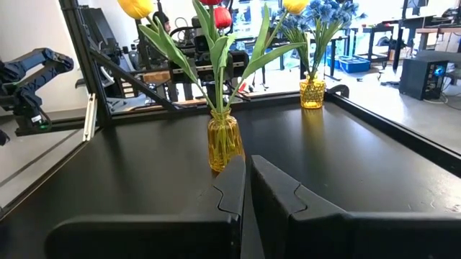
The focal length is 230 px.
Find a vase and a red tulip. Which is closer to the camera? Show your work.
Vase: at (225, 139), depth: about 39.2 cm
Red tulip: at (223, 19), depth: about 44.7 cm
Compare the depths: 39.2 < 44.7
Closer to the camera: vase
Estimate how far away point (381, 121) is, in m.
0.520
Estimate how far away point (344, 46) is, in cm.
506.6
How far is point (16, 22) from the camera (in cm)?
336.0
